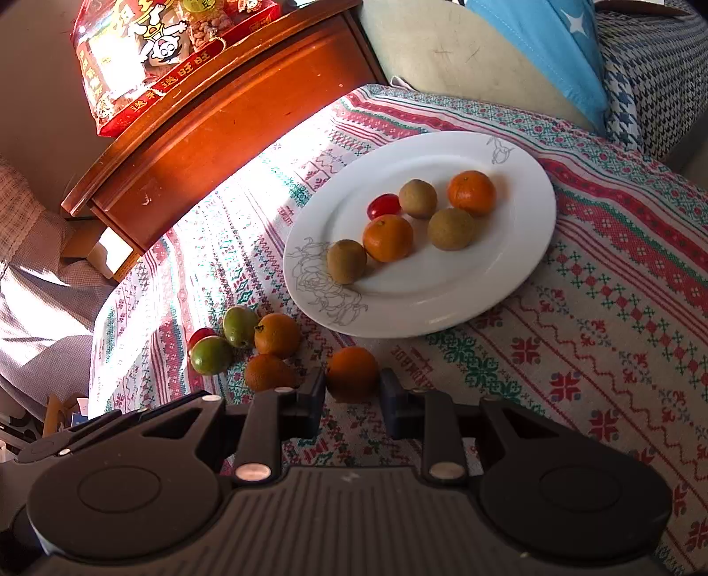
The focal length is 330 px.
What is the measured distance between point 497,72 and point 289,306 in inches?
11.36

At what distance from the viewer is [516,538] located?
36 millimetres

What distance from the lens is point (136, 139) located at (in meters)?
0.311

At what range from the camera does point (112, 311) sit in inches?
15.31

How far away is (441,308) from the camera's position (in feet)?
0.559

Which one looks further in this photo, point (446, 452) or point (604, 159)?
point (604, 159)

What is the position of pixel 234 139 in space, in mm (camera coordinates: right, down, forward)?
(-153, -211, 384)

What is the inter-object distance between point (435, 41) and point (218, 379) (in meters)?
0.395

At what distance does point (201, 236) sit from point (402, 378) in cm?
31.3

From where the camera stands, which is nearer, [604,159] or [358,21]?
[604,159]

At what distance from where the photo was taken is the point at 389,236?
0.652ft

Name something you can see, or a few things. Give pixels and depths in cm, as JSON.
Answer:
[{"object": "cherry tomato", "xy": [383, 205], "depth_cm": 22.9}, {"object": "white plate", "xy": [508, 247], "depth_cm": 17.4}]

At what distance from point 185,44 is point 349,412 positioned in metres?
0.619

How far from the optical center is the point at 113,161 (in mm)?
310

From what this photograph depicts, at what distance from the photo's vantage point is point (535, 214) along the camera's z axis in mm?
173

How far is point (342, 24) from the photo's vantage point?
0.336 m

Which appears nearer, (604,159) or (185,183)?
(604,159)

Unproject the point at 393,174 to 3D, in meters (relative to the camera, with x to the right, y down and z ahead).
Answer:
(0.038, -0.106, 0.269)
